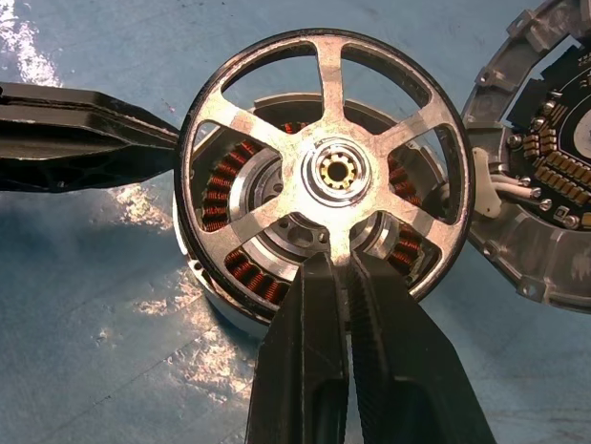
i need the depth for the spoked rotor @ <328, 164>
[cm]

~9.7 cm

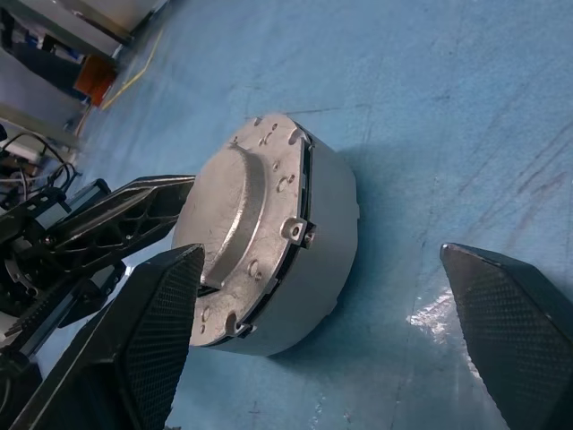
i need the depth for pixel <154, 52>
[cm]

~62.3 cm

